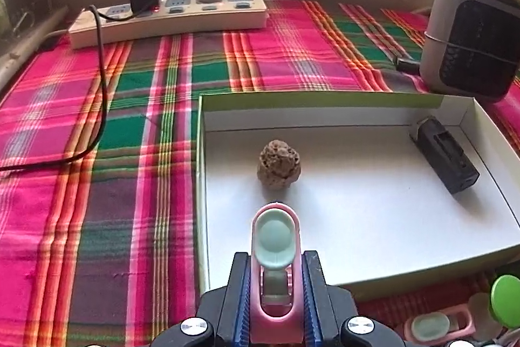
### If the screen darkens row by row starting at the bottom, which of the walnut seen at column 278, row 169 or the white power strip goes dark first?
The walnut.

### If this photo were flipped upside down, would the walnut appear below the white power strip?
No.

### To get the box seen at column 386, row 230 out of the picture by the shortest sideways route, do I slide it right or left?
Right.

### In the OpenGL convention, where the camera looks down the negative z axis, which object has a z value nearer to zero, the walnut or the white power strip?
The walnut.

### Pulled directly away from the camera, would the walnut lead the way ahead of the white power strip?
No.

